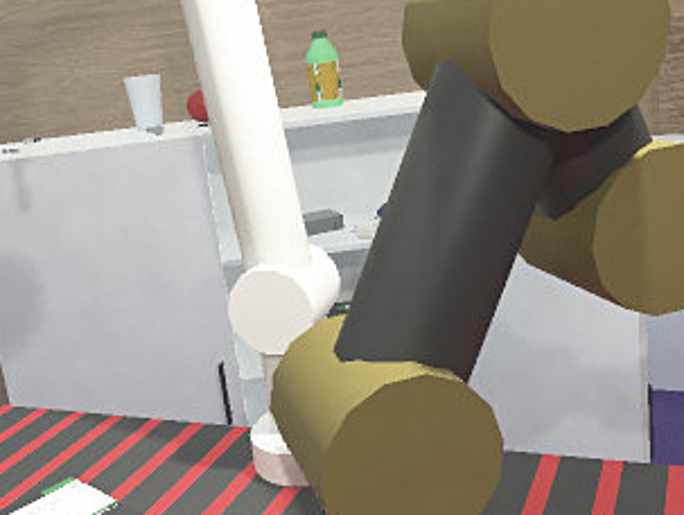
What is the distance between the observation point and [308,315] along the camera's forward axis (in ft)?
2.09

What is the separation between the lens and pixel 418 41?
1.603 feet

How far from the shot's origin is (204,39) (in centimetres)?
60.8

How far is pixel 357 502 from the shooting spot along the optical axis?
0.45 m

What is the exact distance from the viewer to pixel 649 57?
0.44 metres

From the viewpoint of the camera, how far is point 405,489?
1.486 ft

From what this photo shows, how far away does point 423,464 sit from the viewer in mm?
453

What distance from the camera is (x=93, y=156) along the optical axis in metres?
1.57
